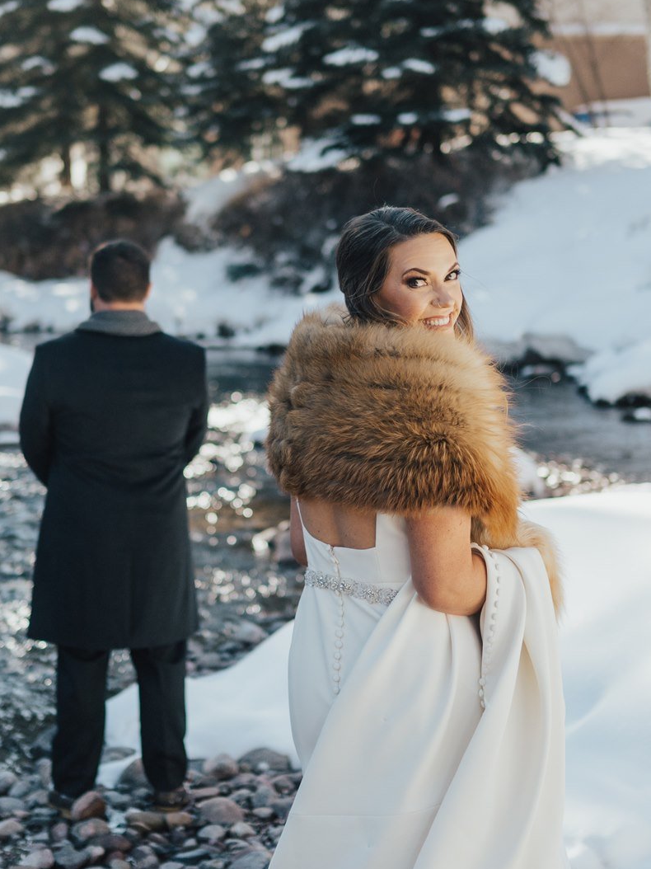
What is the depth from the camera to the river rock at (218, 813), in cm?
430.5
